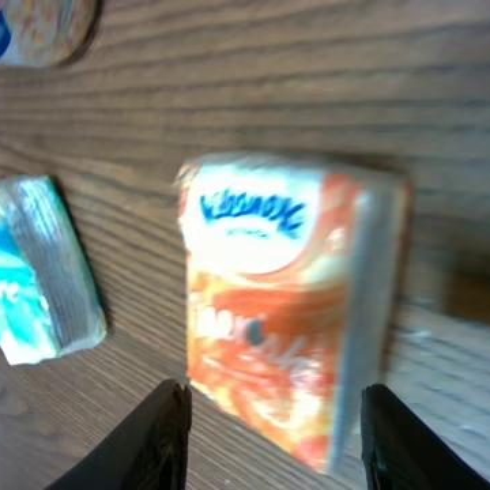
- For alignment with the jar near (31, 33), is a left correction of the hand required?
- Yes.
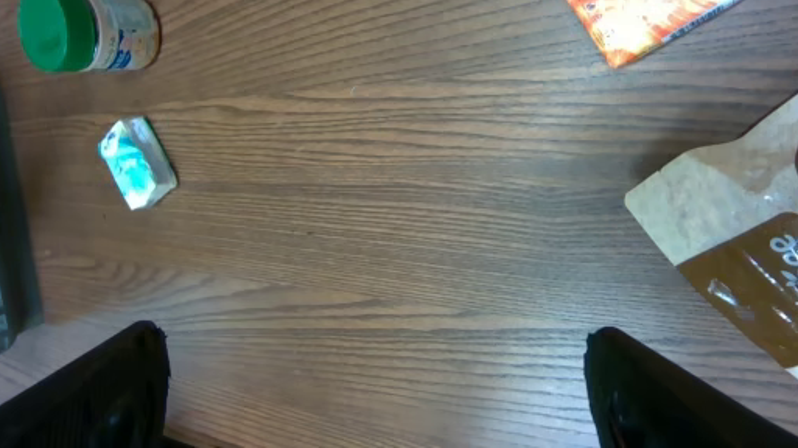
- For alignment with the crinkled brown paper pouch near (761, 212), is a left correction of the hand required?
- No.
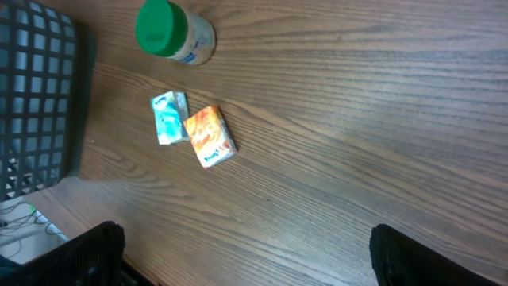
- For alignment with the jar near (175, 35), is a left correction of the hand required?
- Yes.
